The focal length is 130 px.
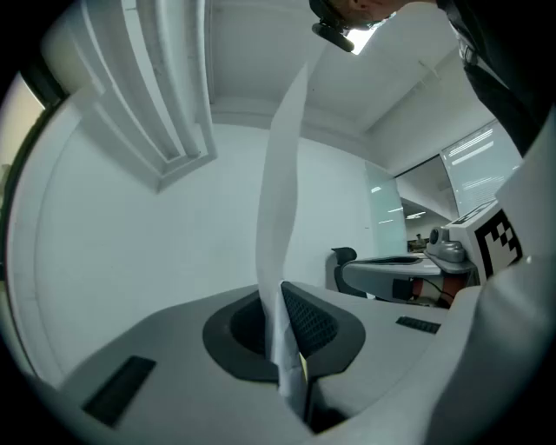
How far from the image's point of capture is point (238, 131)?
53.56 inches

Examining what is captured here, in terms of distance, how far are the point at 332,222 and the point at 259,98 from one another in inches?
84.13

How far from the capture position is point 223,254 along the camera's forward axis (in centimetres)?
101.9

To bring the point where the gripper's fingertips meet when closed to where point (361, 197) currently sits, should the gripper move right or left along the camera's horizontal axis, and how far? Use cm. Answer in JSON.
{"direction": "right", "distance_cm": 131.9}

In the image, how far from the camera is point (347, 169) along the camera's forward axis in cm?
200.1

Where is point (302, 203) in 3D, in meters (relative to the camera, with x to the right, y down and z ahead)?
(0.247, -0.184, 1.462)

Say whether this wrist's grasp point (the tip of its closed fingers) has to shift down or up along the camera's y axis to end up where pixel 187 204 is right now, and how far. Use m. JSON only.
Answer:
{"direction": "up", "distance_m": 0.187}

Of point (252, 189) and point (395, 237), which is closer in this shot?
point (252, 189)

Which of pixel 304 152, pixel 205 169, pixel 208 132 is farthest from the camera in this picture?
pixel 304 152

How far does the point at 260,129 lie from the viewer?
4.857 ft

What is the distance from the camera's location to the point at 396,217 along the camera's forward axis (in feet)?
6.705

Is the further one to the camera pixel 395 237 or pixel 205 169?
pixel 395 237

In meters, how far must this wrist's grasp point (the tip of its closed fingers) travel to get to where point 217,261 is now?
1.063

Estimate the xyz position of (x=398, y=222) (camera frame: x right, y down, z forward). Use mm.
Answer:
(2262, 40, 2029)

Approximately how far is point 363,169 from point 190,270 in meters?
3.012

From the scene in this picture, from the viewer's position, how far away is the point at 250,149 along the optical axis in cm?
135.6

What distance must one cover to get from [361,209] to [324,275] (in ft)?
4.020

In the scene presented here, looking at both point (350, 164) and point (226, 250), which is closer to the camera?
point (226, 250)

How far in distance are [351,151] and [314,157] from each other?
97.6 cm

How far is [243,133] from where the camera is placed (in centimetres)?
138.1

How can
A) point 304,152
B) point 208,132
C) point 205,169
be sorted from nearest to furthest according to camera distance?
point 208,132 < point 205,169 < point 304,152

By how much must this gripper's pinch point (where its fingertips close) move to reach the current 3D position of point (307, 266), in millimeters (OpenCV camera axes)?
(260, 423, 1176)

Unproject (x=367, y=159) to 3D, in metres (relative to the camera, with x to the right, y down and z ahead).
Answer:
(1.713, -1.207, 2.198)

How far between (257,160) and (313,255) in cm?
120.0

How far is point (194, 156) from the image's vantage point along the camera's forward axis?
109.8 cm

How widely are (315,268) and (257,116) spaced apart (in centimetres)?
207.1

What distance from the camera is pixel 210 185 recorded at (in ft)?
3.627
